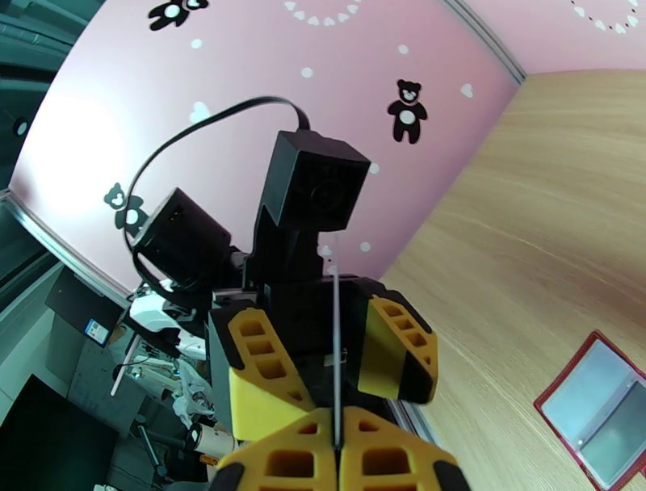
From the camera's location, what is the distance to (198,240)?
221 mm

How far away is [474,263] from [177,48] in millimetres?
706

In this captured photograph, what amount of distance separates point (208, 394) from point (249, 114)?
0.783m

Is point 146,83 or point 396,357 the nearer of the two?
point 396,357

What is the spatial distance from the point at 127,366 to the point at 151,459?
1838 millimetres

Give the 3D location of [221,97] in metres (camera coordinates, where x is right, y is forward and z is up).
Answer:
(-0.229, 0.604, 0.316)

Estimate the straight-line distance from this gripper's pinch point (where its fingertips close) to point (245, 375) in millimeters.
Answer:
45

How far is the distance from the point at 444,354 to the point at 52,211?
2.895 ft

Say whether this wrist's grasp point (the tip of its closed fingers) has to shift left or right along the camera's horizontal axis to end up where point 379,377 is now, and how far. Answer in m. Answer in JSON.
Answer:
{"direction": "right", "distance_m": 0.022}

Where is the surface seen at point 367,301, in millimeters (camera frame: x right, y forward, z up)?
(18, 184, -26)

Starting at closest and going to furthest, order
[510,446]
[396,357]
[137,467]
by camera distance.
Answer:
[396,357]
[510,446]
[137,467]

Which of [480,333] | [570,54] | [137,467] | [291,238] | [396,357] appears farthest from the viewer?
[137,467]

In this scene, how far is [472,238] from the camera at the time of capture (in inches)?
21.26

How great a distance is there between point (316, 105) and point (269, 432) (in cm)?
65.1

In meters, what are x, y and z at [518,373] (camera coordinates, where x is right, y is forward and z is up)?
(0.213, 0.332, -0.138)

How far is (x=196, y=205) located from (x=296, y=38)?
21.47 inches

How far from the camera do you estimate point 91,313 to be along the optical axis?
0.730 m

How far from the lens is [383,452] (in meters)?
0.068

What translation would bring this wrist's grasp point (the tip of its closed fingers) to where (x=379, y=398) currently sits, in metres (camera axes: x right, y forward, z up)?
(0.067, 0.399, -0.173)

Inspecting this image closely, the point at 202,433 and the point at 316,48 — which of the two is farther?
the point at 202,433

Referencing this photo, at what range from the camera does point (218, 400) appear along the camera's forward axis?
13.8 centimetres

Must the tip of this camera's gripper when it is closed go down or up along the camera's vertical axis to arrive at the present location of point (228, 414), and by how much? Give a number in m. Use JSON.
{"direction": "down", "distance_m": 0.019}

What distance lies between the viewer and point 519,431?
28.3cm

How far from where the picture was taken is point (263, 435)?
115 mm

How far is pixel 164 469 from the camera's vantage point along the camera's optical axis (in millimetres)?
1888

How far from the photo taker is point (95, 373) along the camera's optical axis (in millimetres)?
2029

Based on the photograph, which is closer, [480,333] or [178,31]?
[480,333]
